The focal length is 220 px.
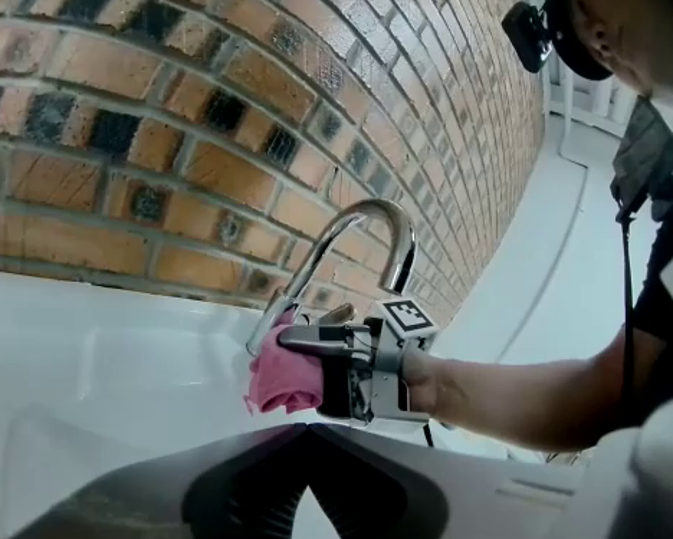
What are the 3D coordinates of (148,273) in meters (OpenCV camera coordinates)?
(-0.224, -0.004, 0.205)

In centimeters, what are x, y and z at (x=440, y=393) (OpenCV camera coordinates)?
(11.5, 12.5, 20.0)

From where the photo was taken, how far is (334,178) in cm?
33.1

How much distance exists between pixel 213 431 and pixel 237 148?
31.9 centimetres

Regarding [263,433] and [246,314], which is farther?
[246,314]

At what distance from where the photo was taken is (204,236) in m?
0.239

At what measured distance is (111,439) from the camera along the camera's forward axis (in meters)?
0.087

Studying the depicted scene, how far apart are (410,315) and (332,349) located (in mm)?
106

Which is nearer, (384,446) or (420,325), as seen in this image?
(384,446)

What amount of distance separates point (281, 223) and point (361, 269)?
0.741ft

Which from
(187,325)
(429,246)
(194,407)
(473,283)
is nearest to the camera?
(194,407)

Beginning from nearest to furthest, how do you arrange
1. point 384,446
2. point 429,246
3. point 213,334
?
point 384,446, point 213,334, point 429,246

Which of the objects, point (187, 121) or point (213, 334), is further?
point (213, 334)

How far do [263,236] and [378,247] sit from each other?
0.266 metres

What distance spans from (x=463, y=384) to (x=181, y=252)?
35.2 cm

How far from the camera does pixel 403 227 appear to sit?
0.188 metres

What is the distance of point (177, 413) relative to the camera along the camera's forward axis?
0.497 ft

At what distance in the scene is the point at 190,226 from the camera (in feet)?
0.731

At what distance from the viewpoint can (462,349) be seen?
1.218 meters

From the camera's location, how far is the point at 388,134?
1.177 feet

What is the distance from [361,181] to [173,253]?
306mm

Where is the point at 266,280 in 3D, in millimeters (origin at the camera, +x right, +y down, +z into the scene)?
(-109, 16, 329)

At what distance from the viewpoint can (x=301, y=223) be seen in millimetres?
327
